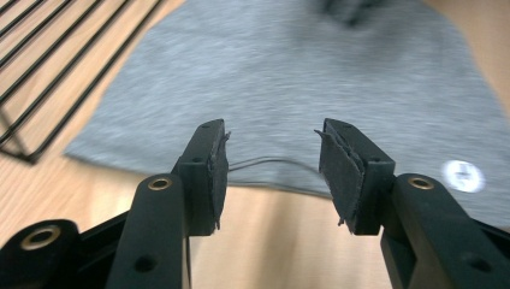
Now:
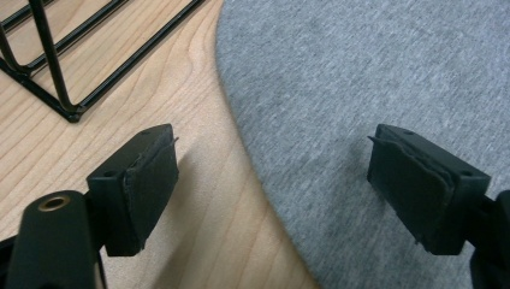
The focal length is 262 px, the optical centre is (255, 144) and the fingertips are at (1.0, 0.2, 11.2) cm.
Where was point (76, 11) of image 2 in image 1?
[25, 99]
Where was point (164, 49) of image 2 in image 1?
[85, 108]
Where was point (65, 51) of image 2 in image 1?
[22, 125]
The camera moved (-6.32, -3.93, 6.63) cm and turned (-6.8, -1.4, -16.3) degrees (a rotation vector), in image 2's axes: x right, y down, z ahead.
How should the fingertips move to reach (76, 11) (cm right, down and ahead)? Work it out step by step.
Match in image 1: (25, 99)
Lens distortion: small
With the camera's turn undone = (25, 99) rotated by (6.8, 1.4, 16.3) degrees = (53, 4)
Shift in x = 53 - 76 = -23 px
Pixels from centre = 53 - 255 = -202 px
Depth = (focal length · move right - pixels from centre · move ahead) / shift = (262 · (-6.32) - (-202) · 6.63) / (-23) = (-1655.84 - (-1339.26)) / (-23) = -316.58 / (-23) = 13.8 cm
Right of the camera ≈ -9.5 cm
Down from the camera ≈ -7.1 cm
Offset = (right, down, depth) - fingertips = (-9.5, -7.1, 13.8) - (1.0, 0.2, 11.2) = (-10.5, -7.3, 2.6) cm
Is that point where the fingertips would close? no
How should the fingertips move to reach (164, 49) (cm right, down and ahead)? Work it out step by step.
Match in image 1: (85, 108)
Lens distortion: small
With the camera's turn undone = (85, 108) rotated by (6.8, 1.4, 16.3) degrees = (110, 30)
Shift in x = 110 - 164 = -54 px
Pixels from centre = 110 - 255 = -145 px
Depth = (focal length · move right - pixels from centre · move ahead) / shift = (262 · (-6.32) - (-145) · 6.63) / (-54) = (-1655.84 - (-961.35)) / (-54) = -694.49 / (-54) = 12.9 cm
Right of the camera = (x - centre x) · depth / focal length = (164 - 255) · 12.9 / 262 = -4.5 cm
Down from the camera = (y - centre y) · depth / focal length = (49 - 144) · 12.9 / 262 = -4.7 cm
Offset = (right, down, depth) - fingertips = (-4.5, -4.7, 12.9) - (1.0, 0.2, 11.2) = (-5.5, -4.9, 1.7) cm
Is that point where the fingertips would close? no
